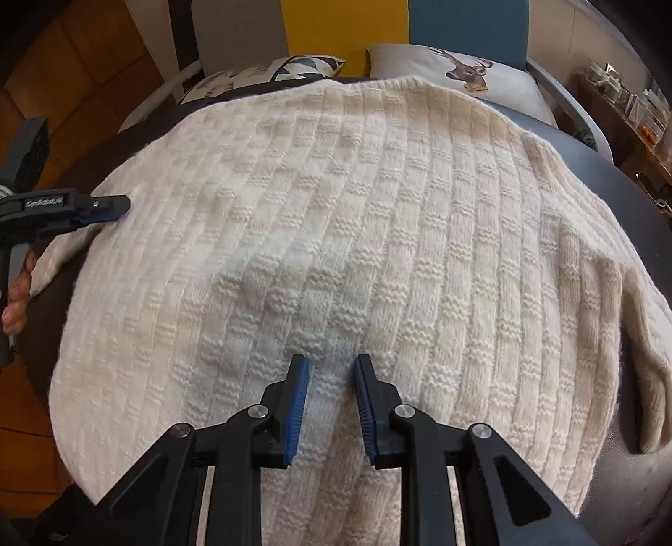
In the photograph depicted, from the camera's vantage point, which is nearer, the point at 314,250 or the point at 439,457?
the point at 439,457

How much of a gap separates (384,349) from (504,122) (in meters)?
0.234

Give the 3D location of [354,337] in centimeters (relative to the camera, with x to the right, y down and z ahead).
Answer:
(1.2, 2.1, 12.8)

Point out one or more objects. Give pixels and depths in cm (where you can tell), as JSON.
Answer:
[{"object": "cream knitted sweater", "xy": [378, 231], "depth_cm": 14.8}, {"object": "deer-print pillow", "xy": [462, 67]}, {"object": "sleeve", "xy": [655, 399]}]

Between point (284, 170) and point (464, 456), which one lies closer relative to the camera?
point (464, 456)

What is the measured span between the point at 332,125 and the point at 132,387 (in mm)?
255

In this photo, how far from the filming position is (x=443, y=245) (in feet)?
0.464

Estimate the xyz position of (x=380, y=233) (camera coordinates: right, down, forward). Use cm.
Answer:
(3.0, -3.6, 14.7)

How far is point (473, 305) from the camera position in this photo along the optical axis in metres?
0.128

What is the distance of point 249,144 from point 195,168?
0.056 m

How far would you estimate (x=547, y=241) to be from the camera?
5.24 inches

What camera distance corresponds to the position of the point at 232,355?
13.3cm

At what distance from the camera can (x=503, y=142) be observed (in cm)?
16.6

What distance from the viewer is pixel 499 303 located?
4.95 inches

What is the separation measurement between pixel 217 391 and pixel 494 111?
0.313 metres

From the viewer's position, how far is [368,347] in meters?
0.126

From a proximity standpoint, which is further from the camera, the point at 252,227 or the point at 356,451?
the point at 252,227

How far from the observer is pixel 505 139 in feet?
0.544
